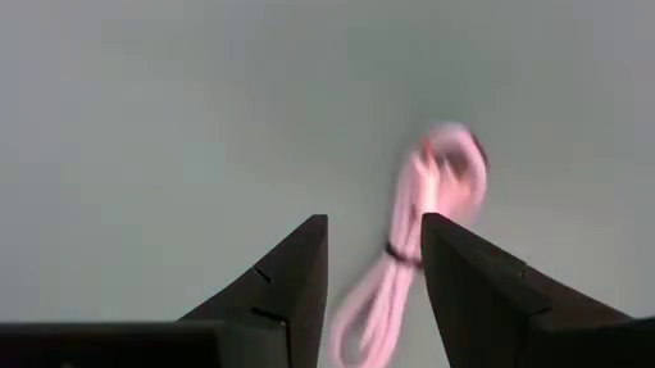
(1) From this vantage point, how far off is the surface at <237, 227>? (in centimeters) Number only.
Solution: 18.5
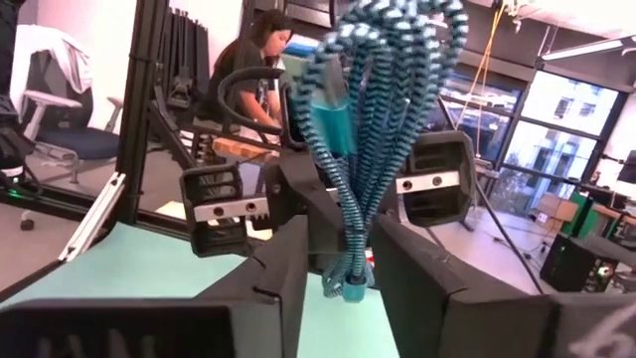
(2) From this vantage point, how far off is the surface at <549, 270>? (in centimeters) Number only.
Solution: 301.7
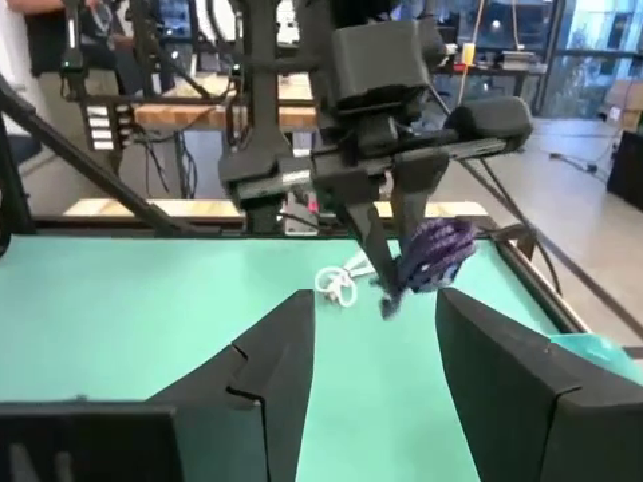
(3) From this vantage point, how far off is the surface at <517, 427>? (in centimeters) Number only.
Solution: 7.0
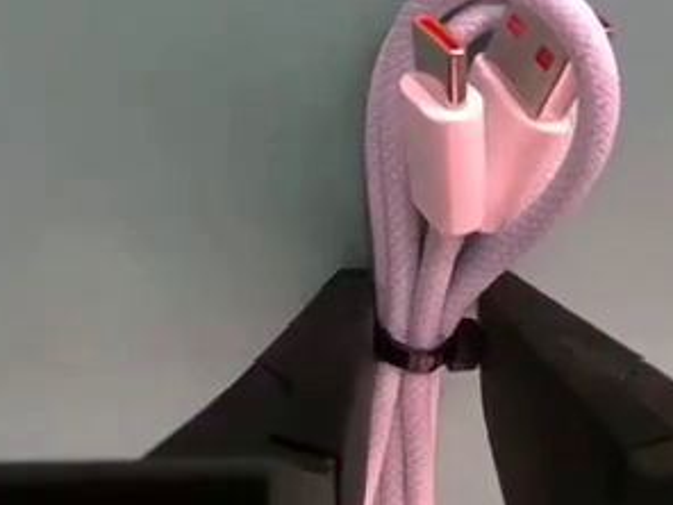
(4) From this vantage point, how far off is the surface at <474, 85>? (in centimeters) Number only.
Solution: 8.7
